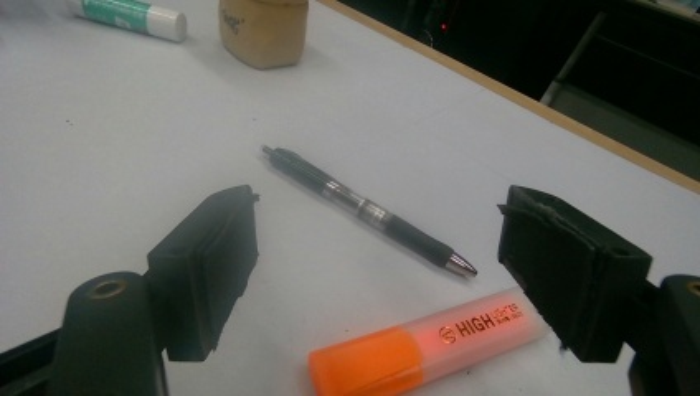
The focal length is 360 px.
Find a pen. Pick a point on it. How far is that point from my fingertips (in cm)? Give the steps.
Where the fingertips would meet: pixel (377, 218), depth ≈ 11.2 cm
Pen: pixel (423, 245), depth ≈ 19.5 cm
Ahead = object depth - fingertip depth = 19.5 - 11.2 = 8.3 cm
Right of the fingertips ≈ 3.1 cm
Down from the fingertips ≈ 1.9 cm
Total distance = √(ahead² + right² + down²) = √(8.3² + 3.1² + 1.9²) = 9.1 cm
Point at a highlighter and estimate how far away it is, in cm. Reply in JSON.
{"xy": [382, 363], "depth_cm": 13.6}
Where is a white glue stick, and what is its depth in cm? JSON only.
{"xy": [144, 18], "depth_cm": 31.3}
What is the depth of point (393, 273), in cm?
18.8
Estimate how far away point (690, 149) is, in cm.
129.5
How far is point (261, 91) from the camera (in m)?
0.297
